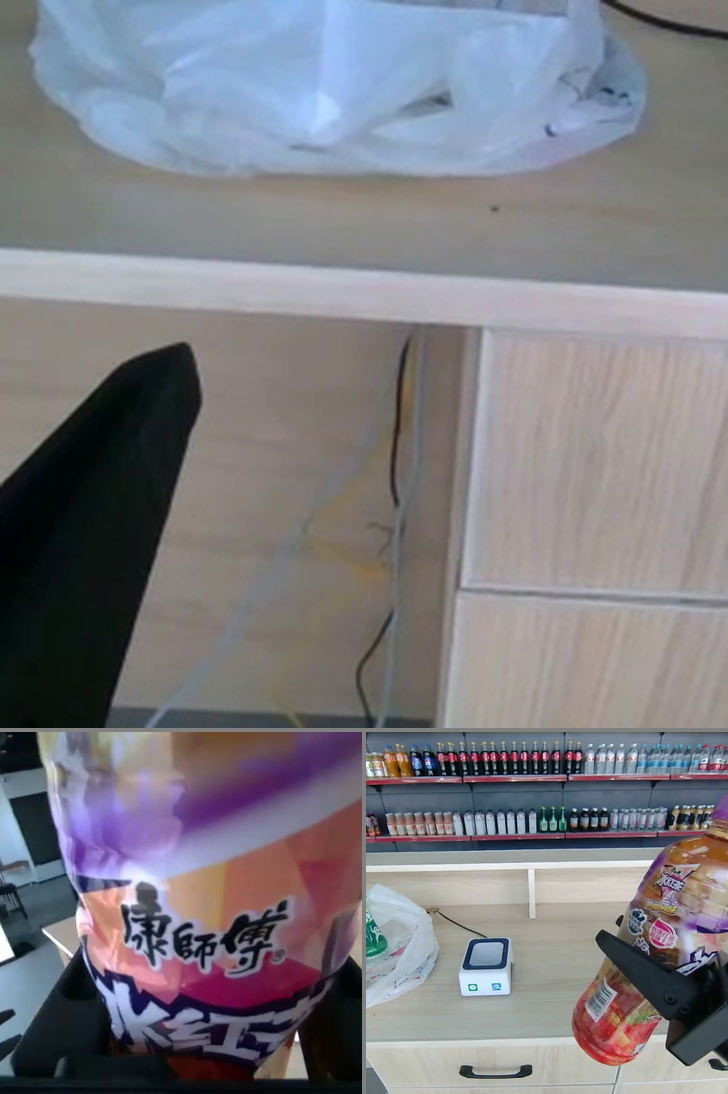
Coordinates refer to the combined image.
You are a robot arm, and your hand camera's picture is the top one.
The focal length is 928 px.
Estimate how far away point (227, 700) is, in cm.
117.8
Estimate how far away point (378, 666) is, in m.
1.11
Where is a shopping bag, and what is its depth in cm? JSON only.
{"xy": [338, 52], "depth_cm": 26.2}
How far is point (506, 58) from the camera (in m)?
0.27
